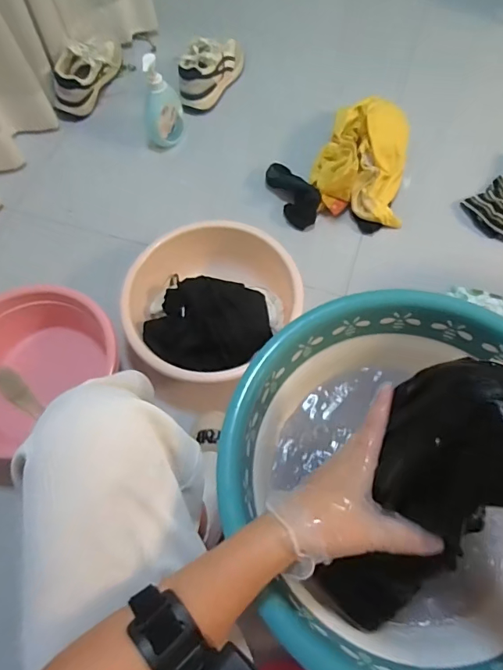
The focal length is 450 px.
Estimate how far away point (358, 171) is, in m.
0.952
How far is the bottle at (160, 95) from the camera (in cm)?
105.3
